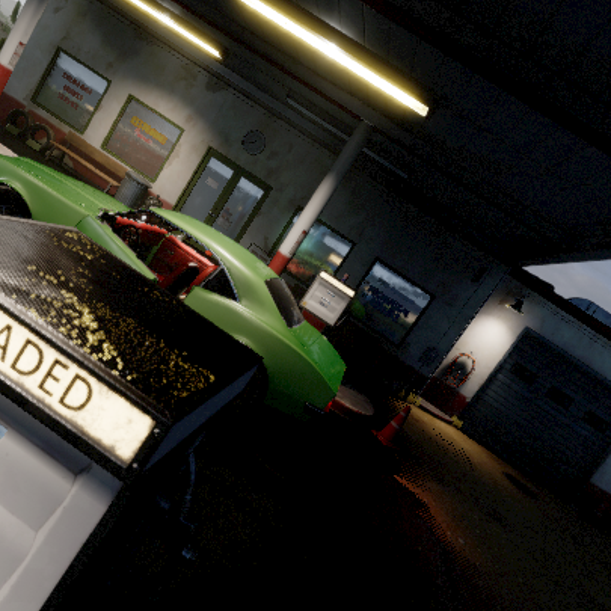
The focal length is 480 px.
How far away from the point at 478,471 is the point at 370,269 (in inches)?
203

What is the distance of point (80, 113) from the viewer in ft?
41.9

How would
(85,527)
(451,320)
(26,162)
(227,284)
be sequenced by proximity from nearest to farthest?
(85,527)
(227,284)
(26,162)
(451,320)

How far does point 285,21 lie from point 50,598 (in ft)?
21.8

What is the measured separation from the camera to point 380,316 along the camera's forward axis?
39.1ft

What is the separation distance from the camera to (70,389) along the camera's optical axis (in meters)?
0.79

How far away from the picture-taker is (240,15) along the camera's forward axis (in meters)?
7.68

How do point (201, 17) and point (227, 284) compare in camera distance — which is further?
point (201, 17)

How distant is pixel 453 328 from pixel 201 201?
7068 millimetres

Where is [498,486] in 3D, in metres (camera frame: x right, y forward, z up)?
(3.96, 9.73, -3.71)

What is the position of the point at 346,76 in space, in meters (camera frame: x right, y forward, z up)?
(0.61, 7.22, 3.37)

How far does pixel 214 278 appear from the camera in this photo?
520 centimetres

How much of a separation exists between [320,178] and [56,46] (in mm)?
7718

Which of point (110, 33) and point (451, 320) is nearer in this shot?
point (451, 320)

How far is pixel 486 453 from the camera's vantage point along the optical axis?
1213 cm

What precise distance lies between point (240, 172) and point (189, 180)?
1333 millimetres

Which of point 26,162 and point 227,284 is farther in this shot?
point 26,162

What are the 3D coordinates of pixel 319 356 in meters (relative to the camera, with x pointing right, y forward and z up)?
(0.16, 5.47, -0.59)

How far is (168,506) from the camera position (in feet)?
3.64

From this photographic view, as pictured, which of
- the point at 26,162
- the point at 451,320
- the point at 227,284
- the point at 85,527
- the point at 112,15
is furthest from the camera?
the point at 112,15

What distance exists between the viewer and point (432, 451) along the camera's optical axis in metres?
8.91

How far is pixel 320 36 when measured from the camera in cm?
611

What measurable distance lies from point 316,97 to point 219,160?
3.84m
